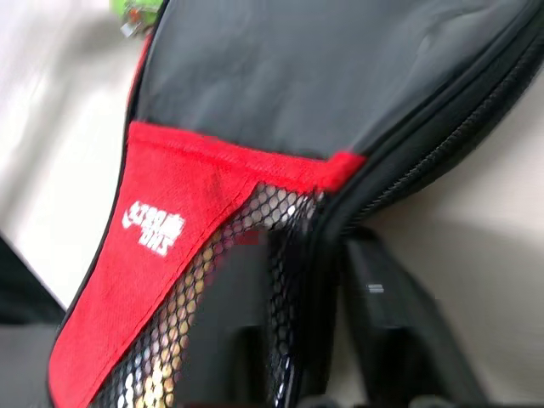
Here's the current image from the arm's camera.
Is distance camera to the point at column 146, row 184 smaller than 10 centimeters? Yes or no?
No
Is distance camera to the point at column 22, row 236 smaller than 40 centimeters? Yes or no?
Yes
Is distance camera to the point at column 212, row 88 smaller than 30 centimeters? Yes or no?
Yes
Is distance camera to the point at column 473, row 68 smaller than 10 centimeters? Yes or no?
Yes
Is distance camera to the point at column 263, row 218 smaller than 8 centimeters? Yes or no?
No
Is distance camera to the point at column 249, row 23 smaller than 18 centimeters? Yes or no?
Yes
